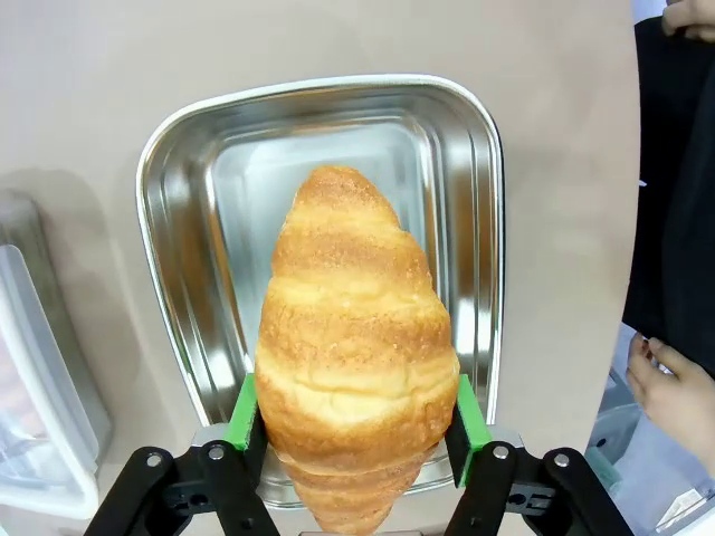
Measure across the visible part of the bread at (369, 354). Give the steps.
Real span ≈ 5.8 cm
Endpoints: (259, 337), (457, 368)
Span in pixels = sqrt((457 - 259)^2 + (368 - 337)^2) = 200 px
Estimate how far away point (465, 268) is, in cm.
17.1
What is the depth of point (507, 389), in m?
0.234
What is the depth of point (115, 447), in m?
0.220
